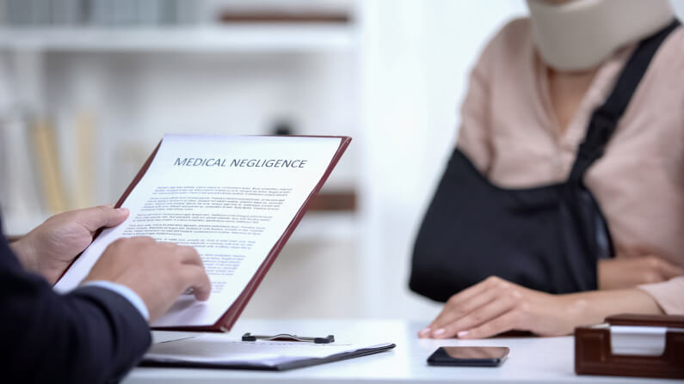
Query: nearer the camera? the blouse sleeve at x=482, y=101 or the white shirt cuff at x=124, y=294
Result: The white shirt cuff
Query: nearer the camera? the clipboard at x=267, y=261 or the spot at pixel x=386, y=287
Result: The clipboard at x=267, y=261
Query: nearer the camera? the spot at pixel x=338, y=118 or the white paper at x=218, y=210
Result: The white paper at x=218, y=210
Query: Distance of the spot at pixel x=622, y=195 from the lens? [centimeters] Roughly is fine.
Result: 182 cm
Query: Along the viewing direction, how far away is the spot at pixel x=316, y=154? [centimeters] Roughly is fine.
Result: 138 cm
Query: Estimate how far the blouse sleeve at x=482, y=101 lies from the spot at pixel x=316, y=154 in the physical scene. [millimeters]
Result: 800 mm
